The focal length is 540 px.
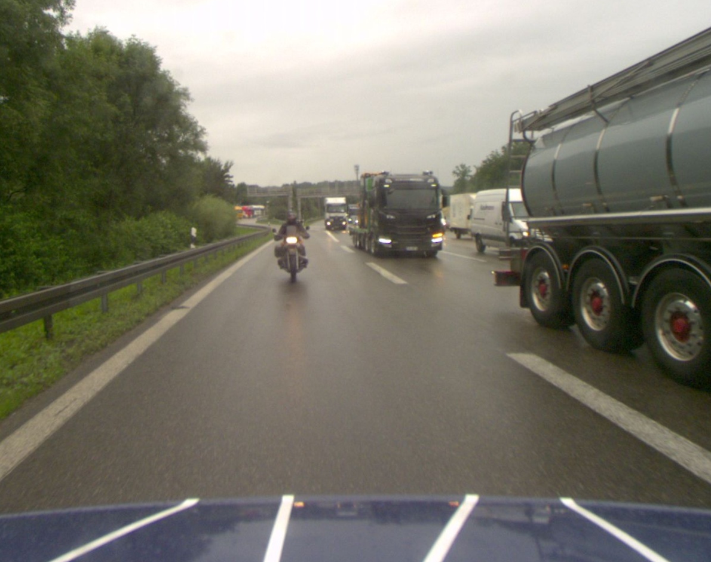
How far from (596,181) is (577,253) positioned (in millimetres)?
2002

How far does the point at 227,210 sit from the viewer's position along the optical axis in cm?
4719

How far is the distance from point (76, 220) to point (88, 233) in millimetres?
1554

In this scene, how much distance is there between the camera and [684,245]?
5877 millimetres

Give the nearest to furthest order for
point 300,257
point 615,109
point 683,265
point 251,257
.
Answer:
point 683,265, point 615,109, point 300,257, point 251,257

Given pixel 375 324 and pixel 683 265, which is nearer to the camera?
pixel 683 265

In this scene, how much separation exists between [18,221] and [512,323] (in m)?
13.1

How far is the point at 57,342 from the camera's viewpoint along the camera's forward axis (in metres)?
6.26

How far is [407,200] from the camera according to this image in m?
22.7

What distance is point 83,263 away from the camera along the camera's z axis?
62.1 feet

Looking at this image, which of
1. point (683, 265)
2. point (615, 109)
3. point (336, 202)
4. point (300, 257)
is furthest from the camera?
point (336, 202)

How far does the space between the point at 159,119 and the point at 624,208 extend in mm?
19948

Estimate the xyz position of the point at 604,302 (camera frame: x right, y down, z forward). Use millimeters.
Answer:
(2622, 204, 6335)

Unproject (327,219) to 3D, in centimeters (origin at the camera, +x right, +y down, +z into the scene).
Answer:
(-450, -870, 7567)

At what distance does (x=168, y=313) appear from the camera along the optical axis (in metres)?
9.66

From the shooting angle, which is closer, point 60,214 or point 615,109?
point 615,109

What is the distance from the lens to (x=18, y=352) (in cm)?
652

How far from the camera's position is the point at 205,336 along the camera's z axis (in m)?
7.74

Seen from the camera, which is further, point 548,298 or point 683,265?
point 548,298

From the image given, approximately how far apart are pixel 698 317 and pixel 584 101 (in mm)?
3054

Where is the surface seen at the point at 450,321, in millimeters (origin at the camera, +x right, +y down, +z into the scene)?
(1393, 602, 8773)

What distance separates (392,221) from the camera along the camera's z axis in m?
20.5

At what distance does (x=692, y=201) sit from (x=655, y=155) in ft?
2.17
